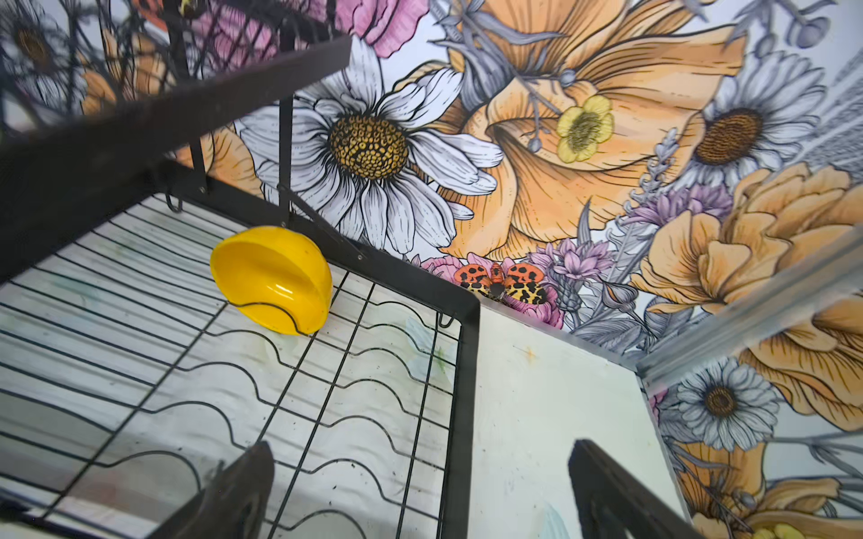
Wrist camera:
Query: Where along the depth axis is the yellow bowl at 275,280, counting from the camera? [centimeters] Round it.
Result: 31 centimeters.
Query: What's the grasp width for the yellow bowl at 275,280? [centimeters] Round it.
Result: 11 centimeters.
